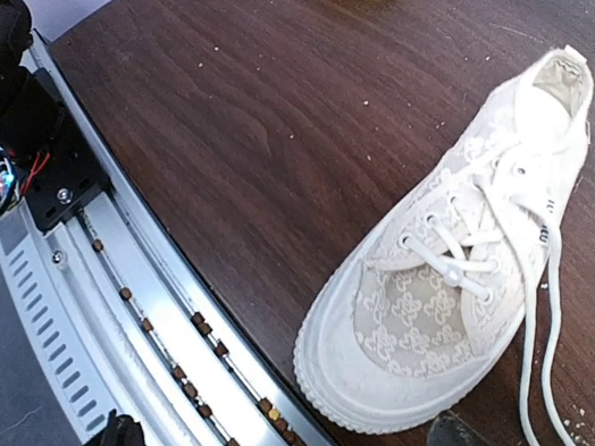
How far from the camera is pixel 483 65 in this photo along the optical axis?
0.921 feet

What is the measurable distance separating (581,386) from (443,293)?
0.435 ft

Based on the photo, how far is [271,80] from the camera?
28.8 centimetres

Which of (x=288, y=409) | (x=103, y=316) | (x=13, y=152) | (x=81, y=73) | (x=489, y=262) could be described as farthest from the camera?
(x=81, y=73)

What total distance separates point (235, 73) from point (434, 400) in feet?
0.884

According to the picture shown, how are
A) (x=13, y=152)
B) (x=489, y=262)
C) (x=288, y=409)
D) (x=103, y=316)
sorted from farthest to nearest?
(x=13, y=152), (x=103, y=316), (x=288, y=409), (x=489, y=262)

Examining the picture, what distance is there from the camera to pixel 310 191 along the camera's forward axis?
247 millimetres

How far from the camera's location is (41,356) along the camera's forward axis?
21.1 cm

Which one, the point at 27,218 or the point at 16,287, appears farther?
the point at 27,218

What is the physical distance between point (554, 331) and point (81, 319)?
0.958 ft

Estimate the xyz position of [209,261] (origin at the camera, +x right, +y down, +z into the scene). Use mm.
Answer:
(-54, 24, 234)

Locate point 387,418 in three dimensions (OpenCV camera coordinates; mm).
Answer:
(40, 85, 151)

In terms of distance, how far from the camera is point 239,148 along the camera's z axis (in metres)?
0.265

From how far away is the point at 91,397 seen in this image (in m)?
0.200

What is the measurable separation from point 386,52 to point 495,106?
13.1cm

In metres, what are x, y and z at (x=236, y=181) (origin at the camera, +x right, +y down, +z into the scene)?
(-0.040, -0.028, 0.254)

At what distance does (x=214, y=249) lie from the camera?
23.7cm

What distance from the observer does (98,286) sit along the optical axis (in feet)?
0.758

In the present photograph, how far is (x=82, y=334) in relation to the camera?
0.217m

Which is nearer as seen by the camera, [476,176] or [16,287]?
[476,176]

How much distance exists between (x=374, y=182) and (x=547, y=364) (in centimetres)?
16.0

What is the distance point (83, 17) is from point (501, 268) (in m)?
0.488

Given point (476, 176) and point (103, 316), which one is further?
point (103, 316)
